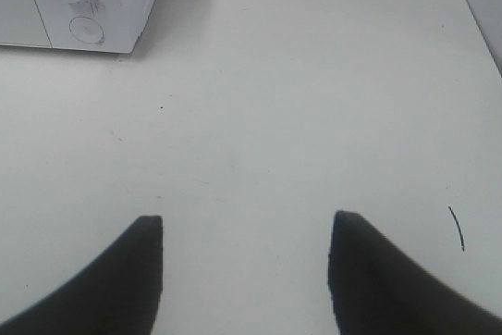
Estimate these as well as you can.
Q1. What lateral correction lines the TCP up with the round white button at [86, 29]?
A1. 16.4 centimetres left

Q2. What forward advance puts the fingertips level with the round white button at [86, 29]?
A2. 41.0 centimetres

